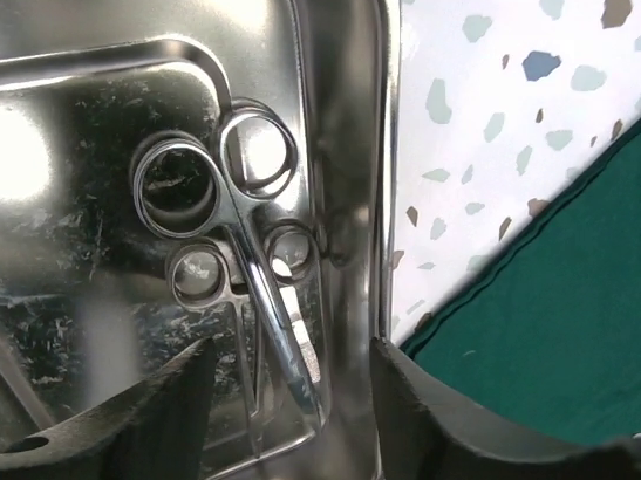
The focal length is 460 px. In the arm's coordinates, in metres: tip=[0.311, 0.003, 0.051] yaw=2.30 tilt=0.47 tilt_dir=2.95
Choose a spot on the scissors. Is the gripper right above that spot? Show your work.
Scissors: at (230, 205)
Spot straight below the gripper: (264, 288)
Offset right in the image ~ -0.009 m
Offset up in the image ~ 0.035 m
Image right, in the arm's axes = (cos(yaw), sin(yaw)) = (cos(2.30), sin(2.30)) = (-0.666, 0.746)
Image up, in the arm's axes = (-sin(yaw), cos(yaw)) = (-0.746, -0.666)
Move = offset right * image right + offset up * image up = -0.009 * (-0.666, 0.746) + 0.035 * (-0.746, -0.666) = (-0.020, -0.030) m
Goal = tip + move = (0.311, 0.003) + (-0.020, -0.030) = (0.291, -0.027) m
Distance to move = sqrt((-0.020)**2 + (-0.030)**2) = 0.036 m
Lined up (within 0.02 m)? 0.036 >= 0.02, so no
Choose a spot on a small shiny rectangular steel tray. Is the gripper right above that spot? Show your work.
Small shiny rectangular steel tray: at (58, 76)
Spot straight below the gripper: (264, 288)
Offset right in the image ~ -0.051 m
Offset up in the image ~ 0.078 m
Image right, in the arm's axes = (cos(yaw), sin(yaw)) = (cos(2.30), sin(2.30)) = (-0.666, 0.746)
Image up, in the arm's axes = (-sin(yaw), cos(yaw)) = (-0.746, -0.666)
Move = offset right * image right + offset up * image up = -0.051 * (-0.666, 0.746) + 0.078 * (-0.746, -0.666) = (-0.024, -0.090) m
Goal = tip + move = (0.311, 0.003) + (-0.024, -0.090) = (0.287, -0.087) m
Distance to move = sqrt((-0.024)**2 + (-0.090)**2) = 0.093 m
Lined up (within 0.02 m)? 0.093 >= 0.02, so no
